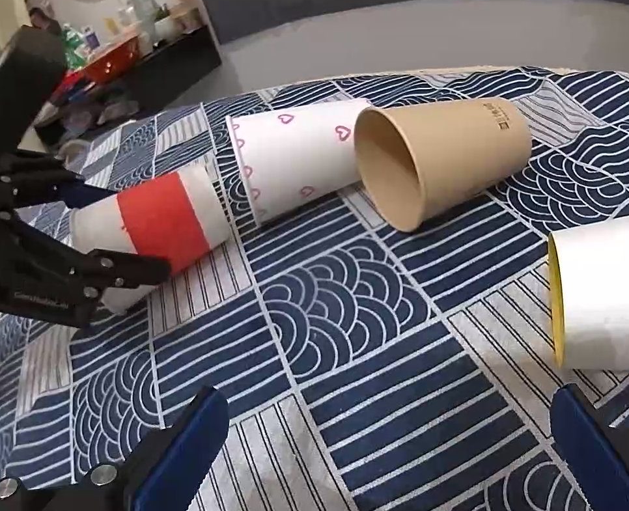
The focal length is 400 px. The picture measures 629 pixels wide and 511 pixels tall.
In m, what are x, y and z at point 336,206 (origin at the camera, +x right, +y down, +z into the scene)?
(0.014, -0.032, 0.260)

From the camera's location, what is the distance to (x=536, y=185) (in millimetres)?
218

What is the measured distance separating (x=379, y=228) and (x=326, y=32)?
0.832 metres

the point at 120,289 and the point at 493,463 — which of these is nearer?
the point at 493,463

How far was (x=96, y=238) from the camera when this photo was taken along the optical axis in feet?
0.659

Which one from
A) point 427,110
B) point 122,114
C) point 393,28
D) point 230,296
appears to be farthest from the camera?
point 122,114

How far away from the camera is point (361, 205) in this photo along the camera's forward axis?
0.835 ft

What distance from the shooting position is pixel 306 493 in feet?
0.450

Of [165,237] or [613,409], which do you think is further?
[165,237]

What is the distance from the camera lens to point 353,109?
0.779ft

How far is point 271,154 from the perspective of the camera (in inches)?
8.79

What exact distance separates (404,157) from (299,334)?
12.5 cm

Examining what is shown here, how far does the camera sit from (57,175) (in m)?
0.215

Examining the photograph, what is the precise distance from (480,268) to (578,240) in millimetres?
74

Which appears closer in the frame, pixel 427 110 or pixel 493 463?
pixel 493 463

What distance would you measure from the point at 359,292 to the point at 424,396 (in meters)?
0.068

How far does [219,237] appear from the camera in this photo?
237 mm

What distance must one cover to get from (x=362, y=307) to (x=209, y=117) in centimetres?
38.8

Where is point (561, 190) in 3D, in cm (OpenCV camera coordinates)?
(14.8, -4.2, 20.9)

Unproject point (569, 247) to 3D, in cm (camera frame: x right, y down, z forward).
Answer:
(8.4, -0.4, 11.5)

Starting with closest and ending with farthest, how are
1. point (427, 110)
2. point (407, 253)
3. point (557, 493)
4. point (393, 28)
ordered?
point (557, 493) < point (427, 110) < point (407, 253) < point (393, 28)

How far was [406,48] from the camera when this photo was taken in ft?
2.715
